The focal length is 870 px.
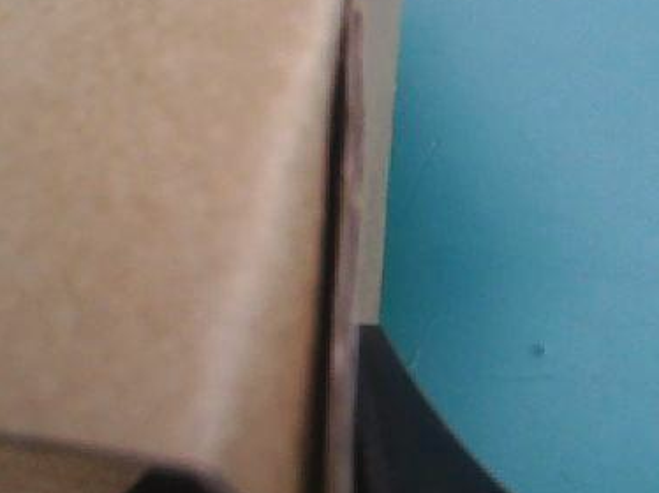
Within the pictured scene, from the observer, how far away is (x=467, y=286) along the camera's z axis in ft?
0.85

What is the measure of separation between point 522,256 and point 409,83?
6.0cm

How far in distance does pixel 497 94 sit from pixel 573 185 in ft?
0.11

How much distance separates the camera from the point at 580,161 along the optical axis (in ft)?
0.83

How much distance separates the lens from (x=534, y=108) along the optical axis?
0.25 metres

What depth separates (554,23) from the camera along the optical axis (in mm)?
248

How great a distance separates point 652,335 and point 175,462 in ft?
0.72

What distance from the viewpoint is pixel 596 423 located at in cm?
25.9

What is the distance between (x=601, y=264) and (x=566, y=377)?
0.112ft

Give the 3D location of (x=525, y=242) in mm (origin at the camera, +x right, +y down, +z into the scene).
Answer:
(57, -2, 256)

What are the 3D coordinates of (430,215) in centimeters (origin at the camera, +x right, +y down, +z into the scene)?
(3.0, -0.9, 25.8)

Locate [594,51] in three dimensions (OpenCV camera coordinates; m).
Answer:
(0.076, -0.056, 0.248)

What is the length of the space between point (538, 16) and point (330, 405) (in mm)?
185

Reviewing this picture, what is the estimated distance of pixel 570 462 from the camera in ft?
0.86

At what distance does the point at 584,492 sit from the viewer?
0.26 metres

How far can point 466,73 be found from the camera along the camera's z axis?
253 millimetres

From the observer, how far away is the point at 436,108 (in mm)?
255

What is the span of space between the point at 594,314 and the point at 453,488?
0.18m
